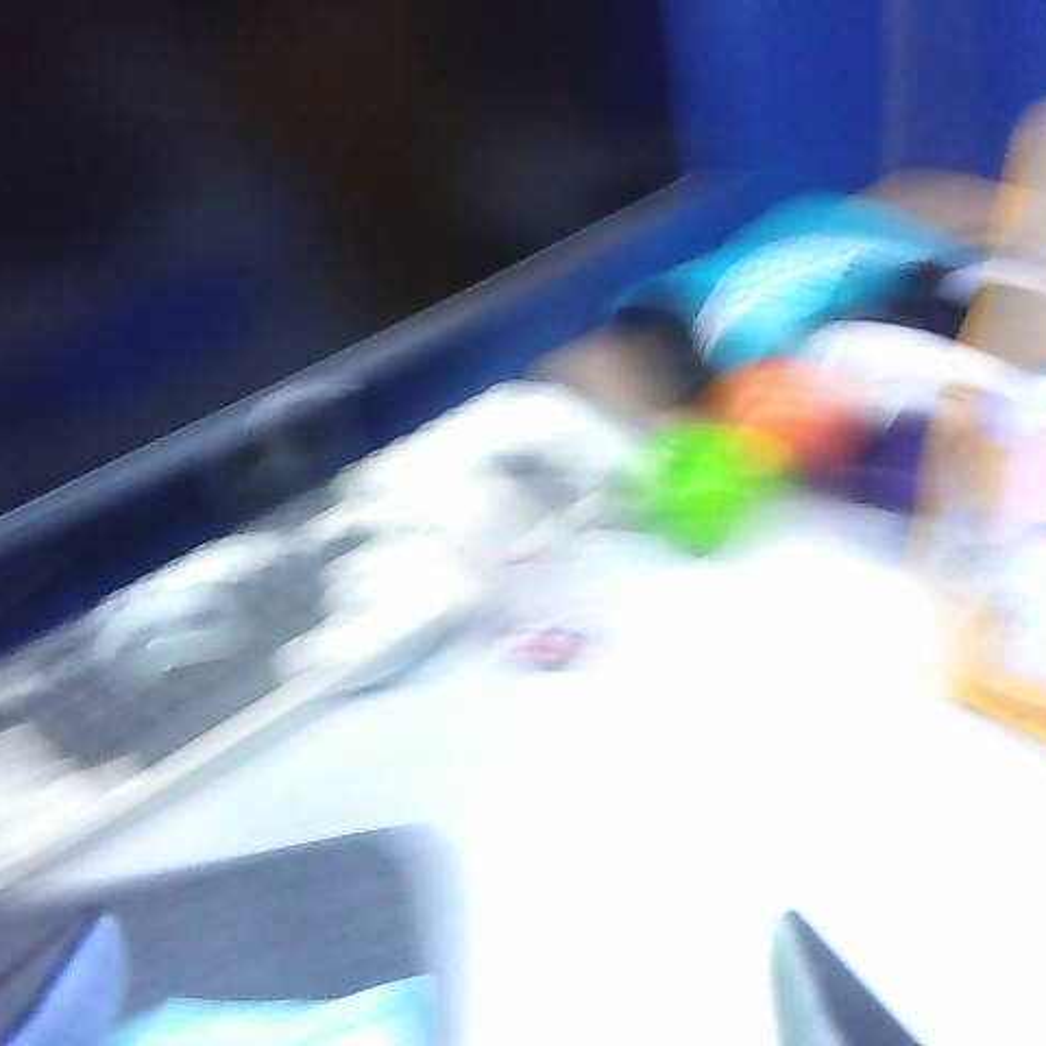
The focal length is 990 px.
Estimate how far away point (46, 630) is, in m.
0.615
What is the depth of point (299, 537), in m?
0.636
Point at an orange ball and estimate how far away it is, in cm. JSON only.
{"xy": [794, 402], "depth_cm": 62.6}
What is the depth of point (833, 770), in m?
0.493
